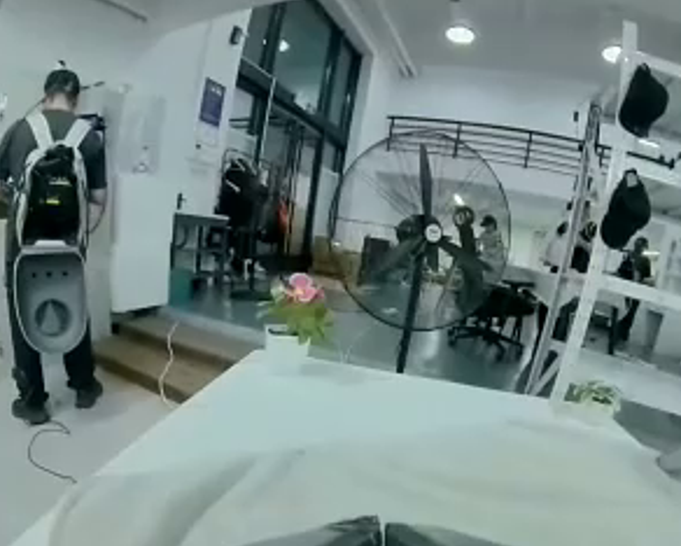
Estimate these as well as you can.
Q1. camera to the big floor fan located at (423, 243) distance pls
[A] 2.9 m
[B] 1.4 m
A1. [B] 1.4 m

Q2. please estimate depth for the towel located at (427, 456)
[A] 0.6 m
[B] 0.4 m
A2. [B] 0.4 m

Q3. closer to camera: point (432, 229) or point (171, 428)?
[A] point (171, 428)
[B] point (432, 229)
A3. [A] point (171, 428)

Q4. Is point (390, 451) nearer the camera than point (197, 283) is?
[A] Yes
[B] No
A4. [A] Yes

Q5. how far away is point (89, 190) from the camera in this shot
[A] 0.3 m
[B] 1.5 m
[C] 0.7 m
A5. [B] 1.5 m

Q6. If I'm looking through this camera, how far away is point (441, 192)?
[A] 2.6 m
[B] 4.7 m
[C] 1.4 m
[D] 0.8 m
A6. [C] 1.4 m

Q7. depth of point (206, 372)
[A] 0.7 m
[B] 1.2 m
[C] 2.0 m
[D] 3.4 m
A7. [C] 2.0 m

